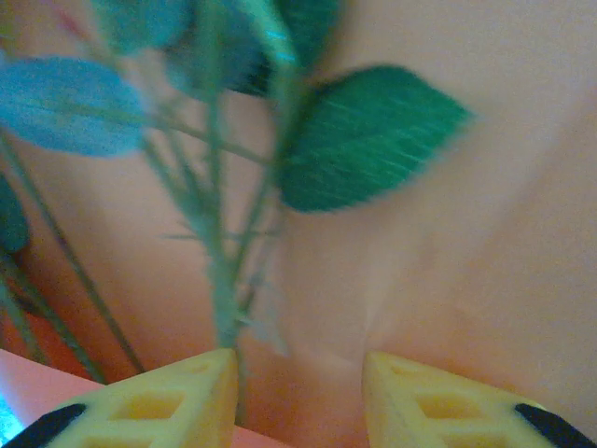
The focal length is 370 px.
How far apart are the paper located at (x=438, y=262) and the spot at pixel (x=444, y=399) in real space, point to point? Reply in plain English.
The distance from the paper located at (x=438, y=262) to the spot at pixel (x=444, y=399) is 27 mm.
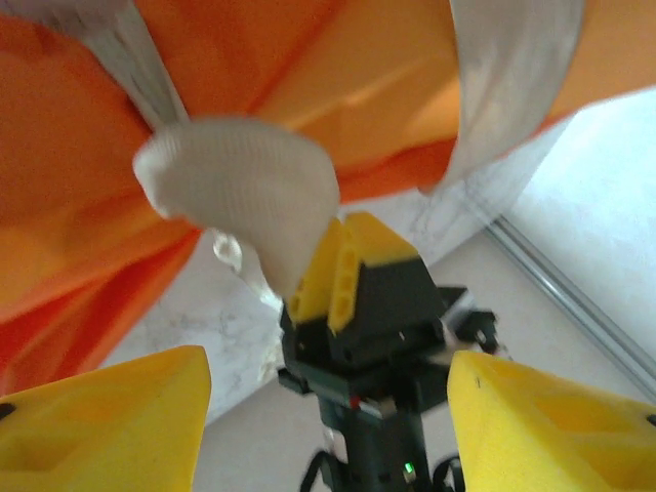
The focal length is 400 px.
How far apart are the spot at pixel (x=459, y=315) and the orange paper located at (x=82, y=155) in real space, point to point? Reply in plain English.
The distance from the spot at pixel (x=459, y=315) to the orange paper located at (x=82, y=155) is 227 mm.
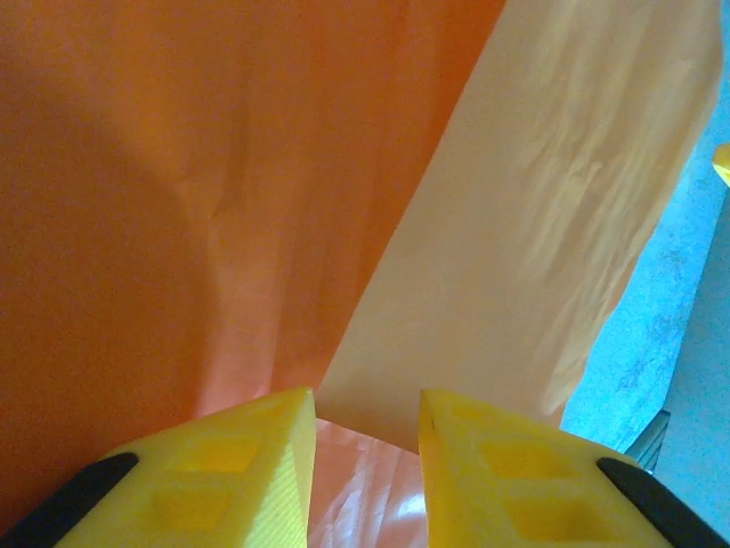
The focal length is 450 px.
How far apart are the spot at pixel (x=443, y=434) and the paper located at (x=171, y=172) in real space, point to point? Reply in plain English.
The distance from the spot at pixel (x=443, y=434) to the paper located at (x=171, y=172) is 63 mm.
